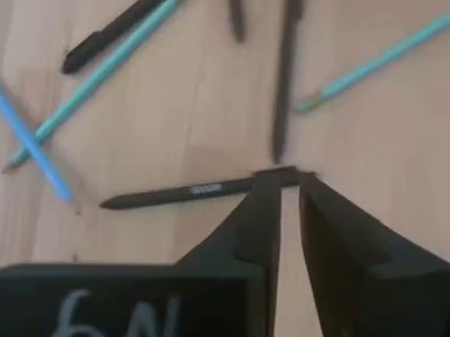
Quick one: lateral offset from the jaws to the black pen at [197, 191]?
[A] 4.7 centimetres to the left [B] 4.7 centimetres to the right
=> A
Distance of the black pen at [197, 191] from the lens?
[A] 48.2 centimetres [B] 98.7 centimetres [C] 23.6 centimetres
=> C
